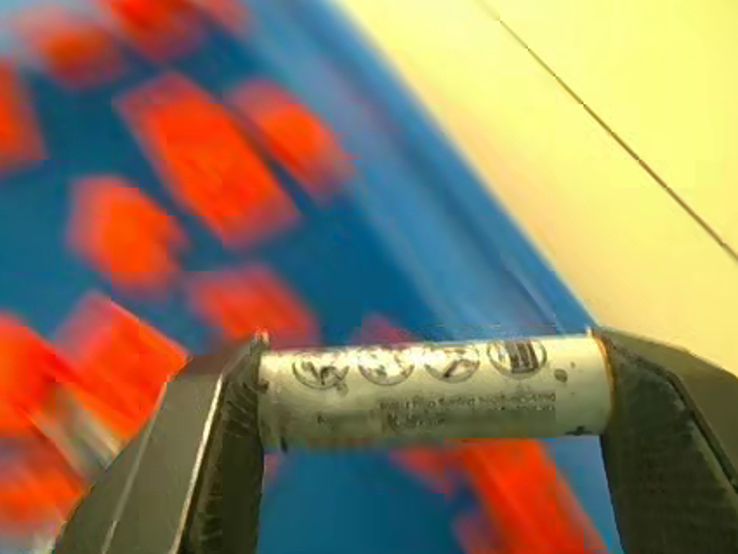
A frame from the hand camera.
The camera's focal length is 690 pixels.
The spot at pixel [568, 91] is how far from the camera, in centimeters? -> 29.1 cm
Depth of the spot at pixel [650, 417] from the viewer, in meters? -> 0.081 m
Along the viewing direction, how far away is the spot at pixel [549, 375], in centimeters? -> 9.2 cm
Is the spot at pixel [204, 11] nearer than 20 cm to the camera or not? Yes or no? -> no
